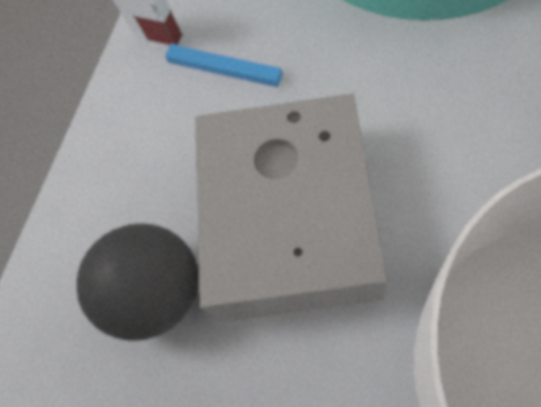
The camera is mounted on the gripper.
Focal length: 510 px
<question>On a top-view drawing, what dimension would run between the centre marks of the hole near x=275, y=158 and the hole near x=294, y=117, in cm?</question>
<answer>2.5</answer>
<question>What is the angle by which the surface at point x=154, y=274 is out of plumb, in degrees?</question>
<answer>54</answer>
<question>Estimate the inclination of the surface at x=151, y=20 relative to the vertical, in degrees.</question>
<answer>0</answer>
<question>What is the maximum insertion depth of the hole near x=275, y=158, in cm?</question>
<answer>0.8</answer>
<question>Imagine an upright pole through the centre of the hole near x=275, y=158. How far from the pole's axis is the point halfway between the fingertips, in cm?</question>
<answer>12.7</answer>
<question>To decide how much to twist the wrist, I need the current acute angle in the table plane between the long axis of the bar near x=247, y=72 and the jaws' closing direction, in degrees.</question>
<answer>18</answer>
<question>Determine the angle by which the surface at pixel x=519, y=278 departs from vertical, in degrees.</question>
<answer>90</answer>
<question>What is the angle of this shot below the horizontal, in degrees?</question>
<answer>66</answer>
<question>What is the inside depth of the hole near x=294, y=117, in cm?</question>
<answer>0.5</answer>
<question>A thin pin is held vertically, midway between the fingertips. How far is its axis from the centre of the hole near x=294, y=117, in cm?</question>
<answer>14.8</answer>
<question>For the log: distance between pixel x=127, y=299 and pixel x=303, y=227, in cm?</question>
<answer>8.4</answer>
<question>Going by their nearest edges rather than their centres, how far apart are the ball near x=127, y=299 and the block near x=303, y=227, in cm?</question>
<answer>0.5</answer>
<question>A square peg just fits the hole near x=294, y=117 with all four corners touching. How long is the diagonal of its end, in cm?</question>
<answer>0.8</answer>
